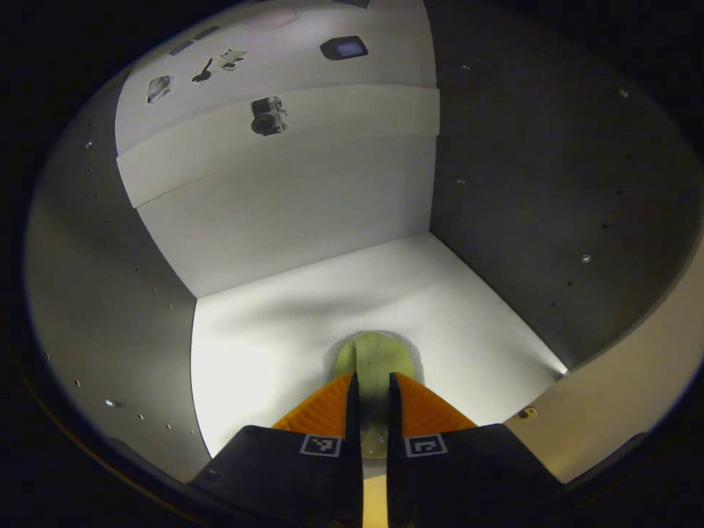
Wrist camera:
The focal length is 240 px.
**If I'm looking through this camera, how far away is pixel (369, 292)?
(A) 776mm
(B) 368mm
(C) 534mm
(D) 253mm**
D

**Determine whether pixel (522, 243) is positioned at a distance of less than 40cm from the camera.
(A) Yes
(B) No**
A

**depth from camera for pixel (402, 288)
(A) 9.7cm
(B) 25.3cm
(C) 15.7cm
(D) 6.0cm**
B

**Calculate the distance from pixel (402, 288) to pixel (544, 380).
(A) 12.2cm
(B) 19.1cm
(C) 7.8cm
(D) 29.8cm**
B

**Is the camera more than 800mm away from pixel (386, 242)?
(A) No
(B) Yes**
A

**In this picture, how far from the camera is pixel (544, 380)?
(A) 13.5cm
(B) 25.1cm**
A

